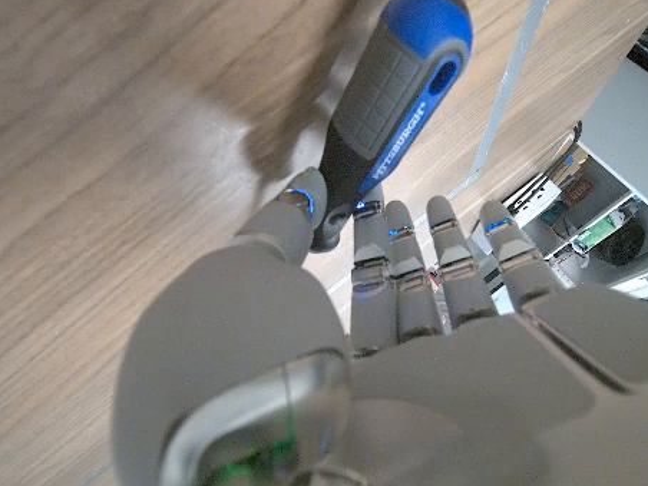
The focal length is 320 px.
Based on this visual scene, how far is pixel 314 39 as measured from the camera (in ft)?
0.402

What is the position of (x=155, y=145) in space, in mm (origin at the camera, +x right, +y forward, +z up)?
(-59, 118, 32)

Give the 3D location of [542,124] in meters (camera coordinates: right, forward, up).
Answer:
(0.248, 0.349, 0.123)

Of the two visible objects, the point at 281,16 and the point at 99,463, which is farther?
the point at 99,463

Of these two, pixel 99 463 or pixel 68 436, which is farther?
pixel 99 463

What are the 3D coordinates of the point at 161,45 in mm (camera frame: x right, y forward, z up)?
(-47, 98, 52)

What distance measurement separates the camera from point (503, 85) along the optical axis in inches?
9.14

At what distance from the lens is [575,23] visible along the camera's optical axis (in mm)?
226

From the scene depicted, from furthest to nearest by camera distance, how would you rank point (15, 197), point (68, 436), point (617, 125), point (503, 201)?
point (617, 125)
point (503, 201)
point (68, 436)
point (15, 197)

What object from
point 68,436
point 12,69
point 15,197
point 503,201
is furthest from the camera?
point 503,201

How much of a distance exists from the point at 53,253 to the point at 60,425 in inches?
6.56

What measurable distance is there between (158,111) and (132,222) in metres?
0.049

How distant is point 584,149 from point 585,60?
4.597ft

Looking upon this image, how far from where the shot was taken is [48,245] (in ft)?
0.405

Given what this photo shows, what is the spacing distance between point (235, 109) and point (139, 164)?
0.039 m

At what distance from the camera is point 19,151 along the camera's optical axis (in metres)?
0.098

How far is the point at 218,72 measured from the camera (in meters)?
0.112

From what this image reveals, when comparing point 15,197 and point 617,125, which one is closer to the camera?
point 15,197

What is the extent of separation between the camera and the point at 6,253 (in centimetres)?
11.7

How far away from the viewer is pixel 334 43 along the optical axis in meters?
0.129

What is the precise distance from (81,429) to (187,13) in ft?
0.924

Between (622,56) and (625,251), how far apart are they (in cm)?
192.2

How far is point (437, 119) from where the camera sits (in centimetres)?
21.3
